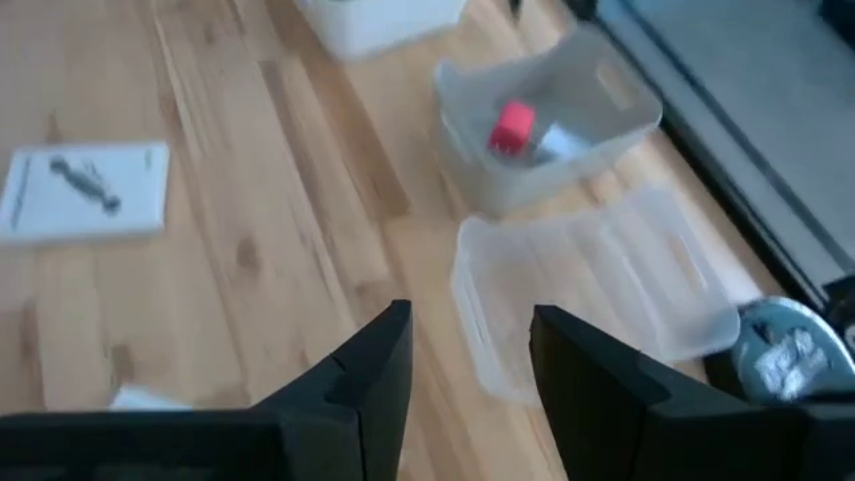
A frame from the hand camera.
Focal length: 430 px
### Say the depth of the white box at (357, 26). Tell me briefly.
It's 45.1 cm away.

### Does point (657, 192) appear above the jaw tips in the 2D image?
Yes.

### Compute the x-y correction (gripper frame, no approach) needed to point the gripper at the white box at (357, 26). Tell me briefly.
Move 9.4 cm left and 10.8 cm up.

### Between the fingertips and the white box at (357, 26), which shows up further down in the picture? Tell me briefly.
In the picture, the fingertips appear further down.

